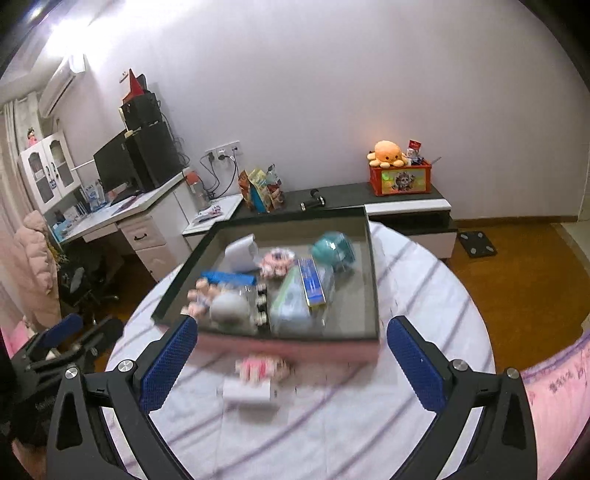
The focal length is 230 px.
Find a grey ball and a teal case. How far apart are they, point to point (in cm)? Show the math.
Grey ball: at (229, 305), depth ≈ 23.3 cm
Teal case: at (333, 250), depth ≈ 29.0 cm
Gap in the image plane ≈ 13.4 cm
Depth gap = 29.0 - 23.3 = 5.7 cm
Total distance = √(gap in the image plane² + depth gap²) = √(13.4² + 5.7²) = 14.6 cm
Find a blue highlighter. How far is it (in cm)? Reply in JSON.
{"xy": [229, 278], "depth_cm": 33.5}
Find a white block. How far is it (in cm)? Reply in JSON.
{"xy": [250, 394], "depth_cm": 17.8}
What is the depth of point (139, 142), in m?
0.92
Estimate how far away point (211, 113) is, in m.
1.10
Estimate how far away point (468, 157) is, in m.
1.01
